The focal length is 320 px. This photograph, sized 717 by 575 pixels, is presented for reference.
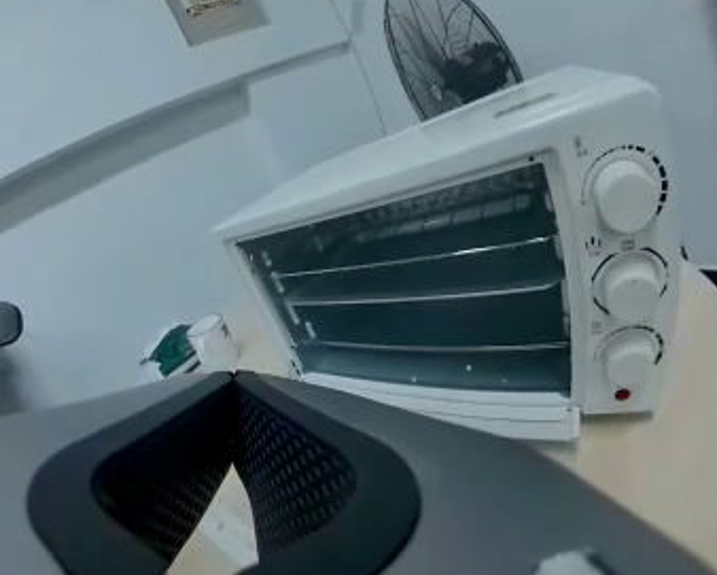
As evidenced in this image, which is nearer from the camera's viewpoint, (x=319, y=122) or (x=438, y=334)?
(x=438, y=334)

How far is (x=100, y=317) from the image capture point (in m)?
1.020

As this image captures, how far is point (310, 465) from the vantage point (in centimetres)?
7.4

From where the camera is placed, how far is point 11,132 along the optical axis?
0.581 metres

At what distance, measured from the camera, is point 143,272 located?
3.617ft

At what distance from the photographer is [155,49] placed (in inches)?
33.45

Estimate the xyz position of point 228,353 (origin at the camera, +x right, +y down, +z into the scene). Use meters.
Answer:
(-0.234, 0.131, 0.570)

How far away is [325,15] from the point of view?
1289mm

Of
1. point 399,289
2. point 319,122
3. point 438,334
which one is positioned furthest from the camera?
point 319,122

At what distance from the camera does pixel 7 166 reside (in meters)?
0.599

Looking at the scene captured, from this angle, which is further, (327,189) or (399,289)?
(399,289)

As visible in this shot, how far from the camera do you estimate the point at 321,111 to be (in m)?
1.400

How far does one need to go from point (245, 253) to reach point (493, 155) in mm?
285

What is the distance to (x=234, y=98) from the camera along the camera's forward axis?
1.215 meters

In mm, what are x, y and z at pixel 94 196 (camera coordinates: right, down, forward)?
(-1009, -328, 921)

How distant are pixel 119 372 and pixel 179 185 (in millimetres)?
857

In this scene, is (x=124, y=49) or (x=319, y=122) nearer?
(x=124, y=49)

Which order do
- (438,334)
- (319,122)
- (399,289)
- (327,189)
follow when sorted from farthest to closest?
1. (319,122)
2. (438,334)
3. (399,289)
4. (327,189)

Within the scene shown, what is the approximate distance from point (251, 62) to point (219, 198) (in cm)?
62.7

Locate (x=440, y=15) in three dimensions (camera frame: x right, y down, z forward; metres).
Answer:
(0.322, -0.810, 0.826)

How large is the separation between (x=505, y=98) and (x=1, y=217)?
152.8cm

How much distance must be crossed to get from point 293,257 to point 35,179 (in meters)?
1.209

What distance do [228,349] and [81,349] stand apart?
0.957 m
